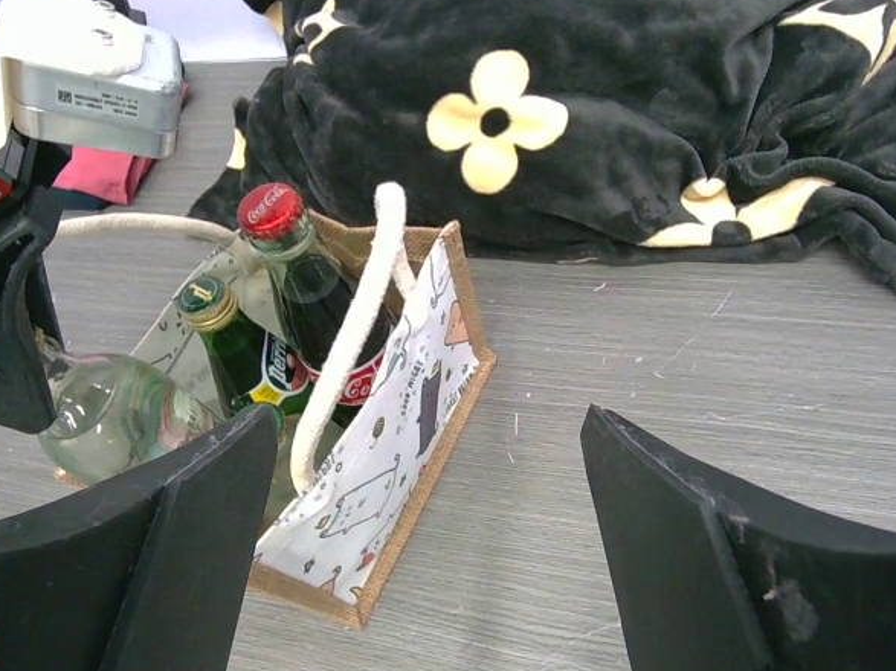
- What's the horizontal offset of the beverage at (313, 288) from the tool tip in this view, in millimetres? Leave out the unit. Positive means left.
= +55
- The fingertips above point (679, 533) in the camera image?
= Yes.
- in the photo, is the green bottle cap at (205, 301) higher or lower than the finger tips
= Higher.
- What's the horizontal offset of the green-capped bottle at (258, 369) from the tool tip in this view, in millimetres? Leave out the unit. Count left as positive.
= +99
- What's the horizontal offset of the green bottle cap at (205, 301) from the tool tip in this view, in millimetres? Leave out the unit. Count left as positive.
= +116
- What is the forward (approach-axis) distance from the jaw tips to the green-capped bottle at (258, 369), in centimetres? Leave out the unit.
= 12.9
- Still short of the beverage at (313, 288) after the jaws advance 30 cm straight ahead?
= No.
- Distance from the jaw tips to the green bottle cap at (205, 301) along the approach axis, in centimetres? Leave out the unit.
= 13.3
